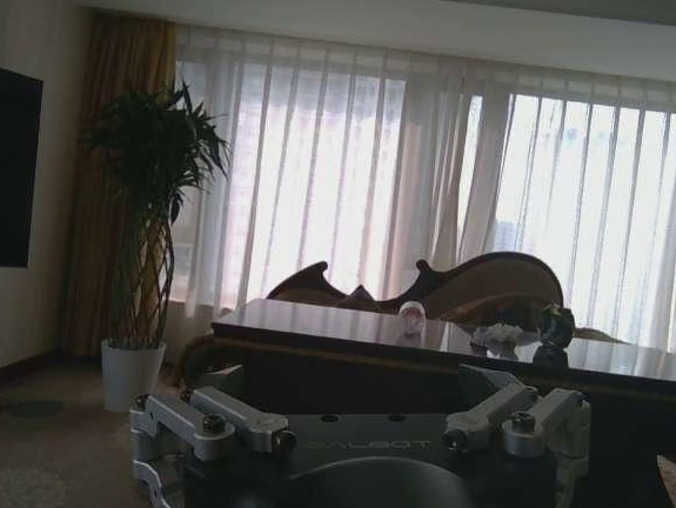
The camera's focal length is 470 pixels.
Estimate the camera's range to point (62,102).
A. 18.3 feet B. 12.9 feet C. 9.1 feet D. 26.0 feet
C
depth of point (65,80)
A. 9.1 feet B. 24.7 feet C. 40.7 feet D. 15.0 feet
A
How much distance lies between point (205,209) and point (65,80), point to point?
A. 2.4 feet B. 3.7 feet
B
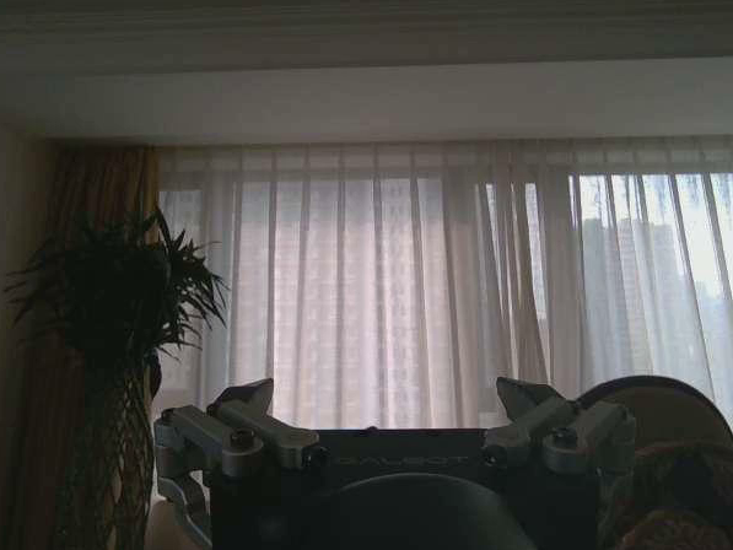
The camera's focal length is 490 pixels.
Estimate the camera's range to point (134,429).
A. 0.8 feet B. 3.0 feet C. 1.5 feet D. 5.9 feet
D
depth of point (408,152)
A. 15.1 feet B. 26.2 feet C. 8.8 feet
C
How much distance lies between point (701,108) and point (186,154), point to point?
A. 27.5 feet B. 18.6 feet C. 12.5 feet D. 8.4 feet
D
